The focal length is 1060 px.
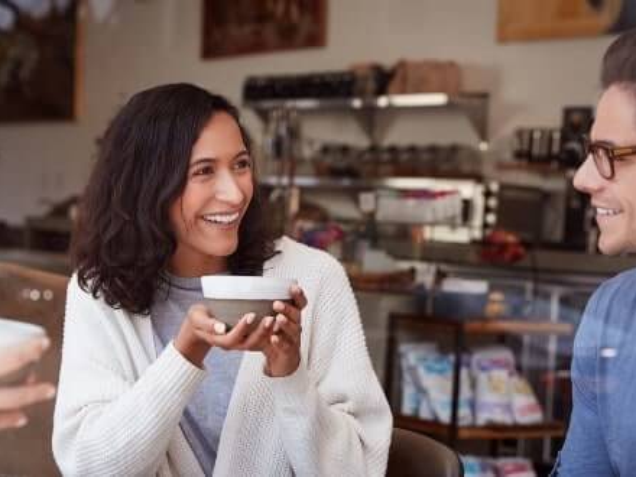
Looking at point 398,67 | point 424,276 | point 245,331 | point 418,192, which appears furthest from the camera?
point 398,67

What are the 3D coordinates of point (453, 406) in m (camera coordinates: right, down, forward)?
(0.33, 0.41, 2.63)

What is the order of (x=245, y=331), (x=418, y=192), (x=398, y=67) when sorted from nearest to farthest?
(x=245, y=331) < (x=418, y=192) < (x=398, y=67)

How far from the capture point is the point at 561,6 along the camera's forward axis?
4191 millimetres

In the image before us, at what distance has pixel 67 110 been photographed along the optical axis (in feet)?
14.8

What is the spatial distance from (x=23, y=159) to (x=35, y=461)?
120 inches

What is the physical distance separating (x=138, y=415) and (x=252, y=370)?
0.18 m

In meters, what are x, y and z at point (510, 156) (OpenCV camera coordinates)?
(0.89, -0.38, 4.96)

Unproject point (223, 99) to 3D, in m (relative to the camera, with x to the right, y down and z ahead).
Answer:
(-0.13, -0.19, 1.42)

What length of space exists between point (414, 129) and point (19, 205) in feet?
6.58

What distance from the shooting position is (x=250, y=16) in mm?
4453

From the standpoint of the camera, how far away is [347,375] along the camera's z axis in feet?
4.74

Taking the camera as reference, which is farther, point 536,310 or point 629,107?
point 536,310

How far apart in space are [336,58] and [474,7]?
6.02 ft

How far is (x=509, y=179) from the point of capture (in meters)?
4.87

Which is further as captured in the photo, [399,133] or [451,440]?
[399,133]

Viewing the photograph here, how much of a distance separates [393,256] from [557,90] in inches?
68.6

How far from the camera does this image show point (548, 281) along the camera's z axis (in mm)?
2988

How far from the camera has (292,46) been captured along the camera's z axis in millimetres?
5003

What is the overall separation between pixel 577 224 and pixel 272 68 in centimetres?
222

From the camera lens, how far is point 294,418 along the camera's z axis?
1281 millimetres

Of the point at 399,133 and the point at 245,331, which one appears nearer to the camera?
the point at 245,331

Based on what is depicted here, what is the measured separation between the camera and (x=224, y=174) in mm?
1362
